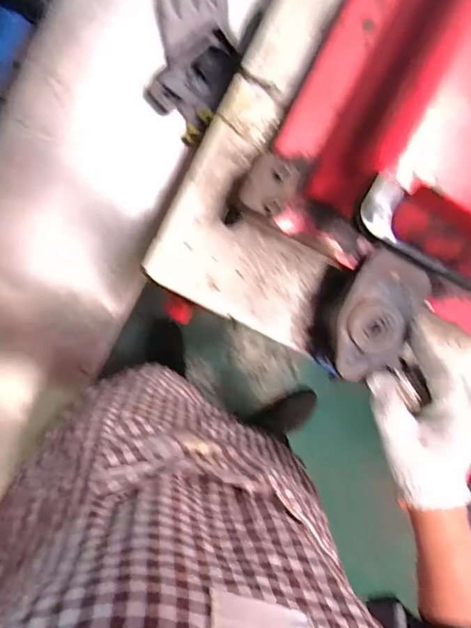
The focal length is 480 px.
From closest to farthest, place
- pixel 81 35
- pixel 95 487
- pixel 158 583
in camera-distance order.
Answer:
pixel 158 583
pixel 95 487
pixel 81 35

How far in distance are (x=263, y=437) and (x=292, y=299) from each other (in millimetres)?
266

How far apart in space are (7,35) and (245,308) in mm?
448

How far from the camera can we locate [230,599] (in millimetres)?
262

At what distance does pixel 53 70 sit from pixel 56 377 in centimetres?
37.2

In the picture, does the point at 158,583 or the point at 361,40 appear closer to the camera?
the point at 158,583

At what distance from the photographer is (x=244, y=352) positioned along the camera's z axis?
1.40 m

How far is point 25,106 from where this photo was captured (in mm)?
571

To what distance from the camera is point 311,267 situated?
0.48 m

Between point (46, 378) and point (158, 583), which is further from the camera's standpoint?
point (46, 378)

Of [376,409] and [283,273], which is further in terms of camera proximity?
[283,273]

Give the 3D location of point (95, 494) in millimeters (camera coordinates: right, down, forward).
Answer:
(-106, 138, 369)

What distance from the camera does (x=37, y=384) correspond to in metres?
0.62

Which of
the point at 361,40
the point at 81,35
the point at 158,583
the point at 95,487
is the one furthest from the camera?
the point at 81,35

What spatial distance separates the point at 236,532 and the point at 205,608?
117mm

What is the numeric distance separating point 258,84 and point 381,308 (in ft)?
0.78

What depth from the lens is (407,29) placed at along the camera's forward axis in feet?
1.28

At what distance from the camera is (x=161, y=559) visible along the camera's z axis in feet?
0.91

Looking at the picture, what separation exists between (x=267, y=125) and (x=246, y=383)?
104.4 cm

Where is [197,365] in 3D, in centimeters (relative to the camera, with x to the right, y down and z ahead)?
(-10.9, 14.9, 139.2)

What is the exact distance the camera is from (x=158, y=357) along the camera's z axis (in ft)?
4.38

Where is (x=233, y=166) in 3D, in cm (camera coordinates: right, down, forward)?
(-0.2, -14.0, 45.8)

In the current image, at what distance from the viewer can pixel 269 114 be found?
1.509 feet
